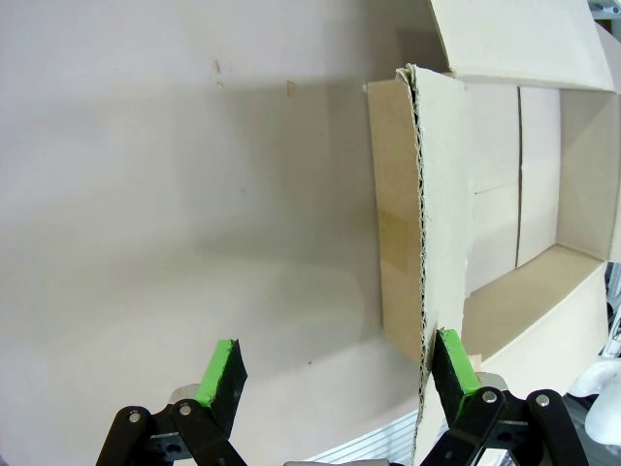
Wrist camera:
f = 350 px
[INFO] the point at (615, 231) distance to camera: 36 cm
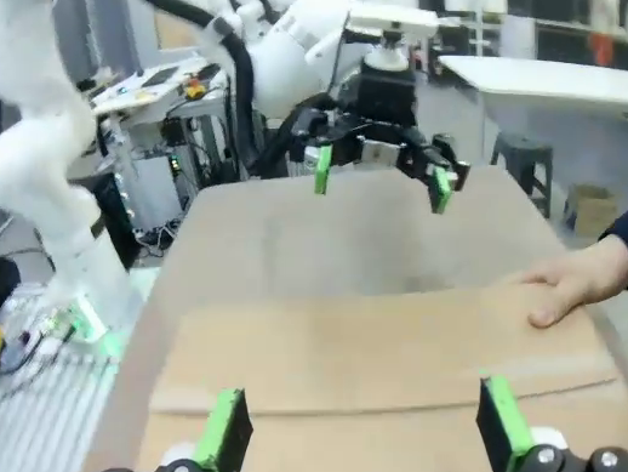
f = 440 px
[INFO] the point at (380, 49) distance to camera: 37 cm
